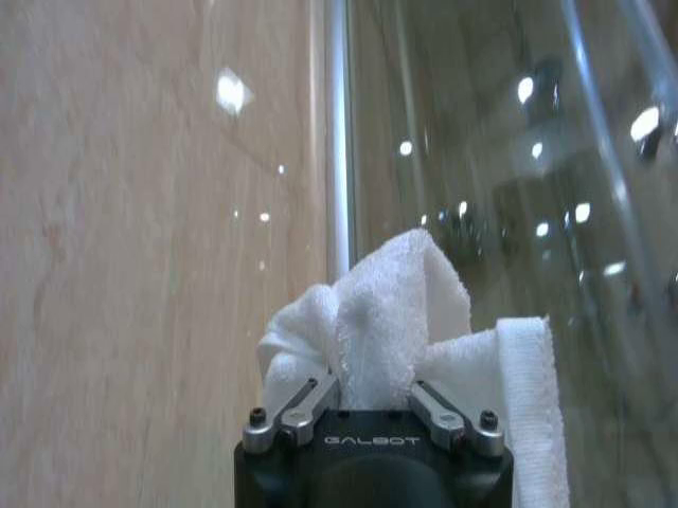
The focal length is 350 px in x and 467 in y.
Depth estimate for point (377, 197), please. Use metres. Roughly is fine. Leave out the unit. 0.61
Which lies at a shorter distance from the camera: the towel near (392, 329) or point (341, 264)? towel near (392, 329)
Compared with point (100, 41), is point (359, 131) farther from the camera? Reply YES or NO. YES
How far off is point (31, 93) from whoever took this picture (metres)? Roughly is fine. Leave out the unit. 0.26
Where along the depth axis is point (354, 304), counting from the camera (metres)? Roughly is fine. Leave out the unit. 0.18
Estimate the camera's range to point (135, 193). Use metres. Roughly is fine. Leave out the unit. 0.31
What is the distance between point (377, 197) and the towel near (392, 329), measured point to point (metres)? Roughly is fine. Leave out the unit. 0.45
